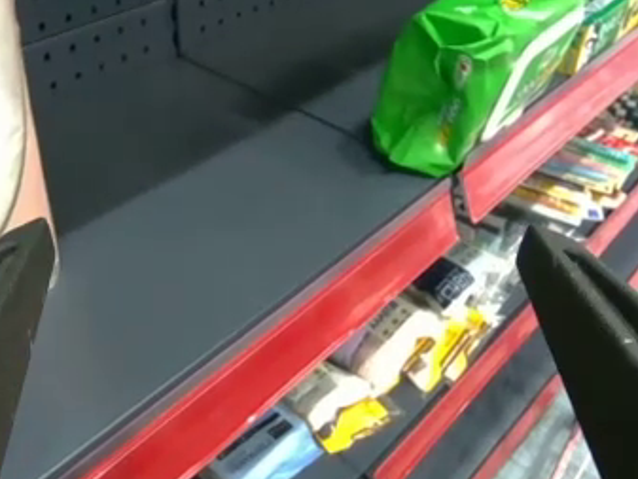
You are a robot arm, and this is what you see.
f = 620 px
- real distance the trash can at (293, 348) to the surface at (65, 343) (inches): Not in this picture.
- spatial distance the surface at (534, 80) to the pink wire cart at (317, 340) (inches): Pink wire cart not found.
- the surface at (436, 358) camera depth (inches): 32.1
